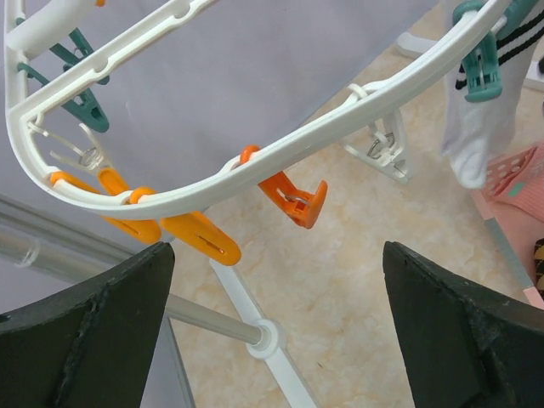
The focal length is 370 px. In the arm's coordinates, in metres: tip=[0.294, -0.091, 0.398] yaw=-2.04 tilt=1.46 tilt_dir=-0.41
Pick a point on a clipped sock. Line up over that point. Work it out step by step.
Clipped sock: pixel (478, 132)
Where the gripper would land: (446, 373)
Error right in the picture: about 0.098 m
Error up in the picture: about 0.142 m
Picture right, in the arm's axes = (cos(yaw), sin(yaw)) = (cos(-2.04), sin(-2.04)) = (-0.452, -0.892)
Picture up, in the arm's axes = (-sin(yaw), cos(yaw)) = (0.892, -0.452)
Move = error right * picture right + error up * picture up = 0.098 * (-0.452, -0.892) + 0.142 * (0.892, -0.452) = (0.082, -0.152) m
Target = tip + move = (0.294, -0.091) + (0.082, -0.152) = (0.376, -0.243) m
Distance to move = sqrt(0.082^2 + (-0.152)^2) = 0.173 m
Lined up to begin with (within 0.02 m)? 0.173 >= 0.02, so no
